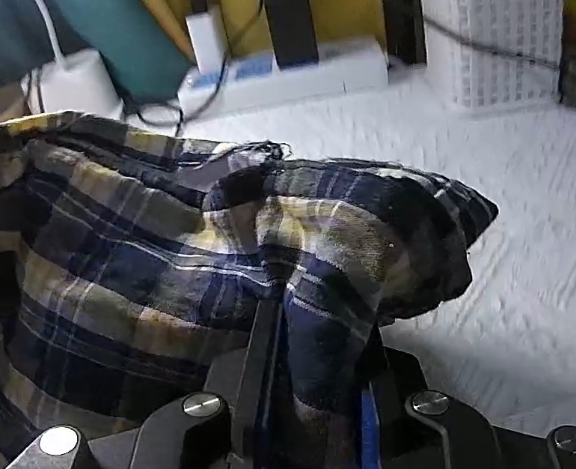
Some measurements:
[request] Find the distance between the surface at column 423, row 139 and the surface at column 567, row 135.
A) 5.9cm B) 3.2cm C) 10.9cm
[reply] C
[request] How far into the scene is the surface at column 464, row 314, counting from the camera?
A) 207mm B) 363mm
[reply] A
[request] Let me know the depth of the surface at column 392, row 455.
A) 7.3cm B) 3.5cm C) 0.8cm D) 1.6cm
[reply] A
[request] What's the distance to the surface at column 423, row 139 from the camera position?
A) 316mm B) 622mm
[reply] A
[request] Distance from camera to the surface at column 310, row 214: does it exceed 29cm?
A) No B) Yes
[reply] A
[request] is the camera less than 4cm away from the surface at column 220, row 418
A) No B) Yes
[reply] A
